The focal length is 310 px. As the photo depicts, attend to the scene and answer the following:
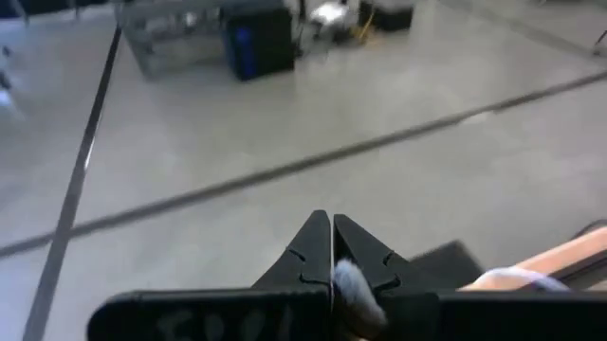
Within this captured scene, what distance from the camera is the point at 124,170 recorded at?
1678 millimetres

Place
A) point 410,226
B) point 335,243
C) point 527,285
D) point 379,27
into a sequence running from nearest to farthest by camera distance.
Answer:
point 335,243 < point 527,285 < point 410,226 < point 379,27

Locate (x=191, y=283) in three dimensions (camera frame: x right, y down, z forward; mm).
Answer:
(-452, 434, 1200)

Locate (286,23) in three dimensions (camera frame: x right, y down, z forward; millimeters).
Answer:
(-132, -1022, 2078)

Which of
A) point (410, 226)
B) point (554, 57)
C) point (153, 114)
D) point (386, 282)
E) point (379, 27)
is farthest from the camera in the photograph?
point (379, 27)

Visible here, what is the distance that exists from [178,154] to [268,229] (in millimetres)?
760

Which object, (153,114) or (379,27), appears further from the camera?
(379,27)

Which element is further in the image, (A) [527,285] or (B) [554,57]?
(B) [554,57]

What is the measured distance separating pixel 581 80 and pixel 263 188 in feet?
7.331

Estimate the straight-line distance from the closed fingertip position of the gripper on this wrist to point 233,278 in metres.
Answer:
1.200

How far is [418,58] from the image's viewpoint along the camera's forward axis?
239.4cm

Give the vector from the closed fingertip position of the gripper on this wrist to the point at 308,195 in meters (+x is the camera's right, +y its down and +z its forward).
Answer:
(0.002, 0.088, 1.370)

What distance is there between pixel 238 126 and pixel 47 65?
2093 millimetres

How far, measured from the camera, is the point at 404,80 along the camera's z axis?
218.0cm

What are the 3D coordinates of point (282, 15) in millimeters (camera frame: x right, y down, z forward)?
(-161, -1051, 2035)

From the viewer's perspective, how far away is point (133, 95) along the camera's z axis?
2.225 m

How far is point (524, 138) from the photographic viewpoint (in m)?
1.680

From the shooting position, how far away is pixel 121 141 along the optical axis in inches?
73.06

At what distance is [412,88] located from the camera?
6.875 feet

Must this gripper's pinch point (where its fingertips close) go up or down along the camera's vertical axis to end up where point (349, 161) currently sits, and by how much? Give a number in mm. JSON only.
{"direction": "up", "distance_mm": 82}

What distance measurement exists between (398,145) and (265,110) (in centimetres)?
87.3

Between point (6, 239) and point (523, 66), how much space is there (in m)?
3.259

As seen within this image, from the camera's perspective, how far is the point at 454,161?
158.7 cm

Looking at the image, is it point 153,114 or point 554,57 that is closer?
point 153,114

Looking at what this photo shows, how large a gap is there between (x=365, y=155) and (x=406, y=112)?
1.608ft

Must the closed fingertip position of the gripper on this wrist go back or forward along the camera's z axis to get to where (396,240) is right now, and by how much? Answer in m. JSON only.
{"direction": "forward", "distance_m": 1.178}

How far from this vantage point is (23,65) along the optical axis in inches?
105.35
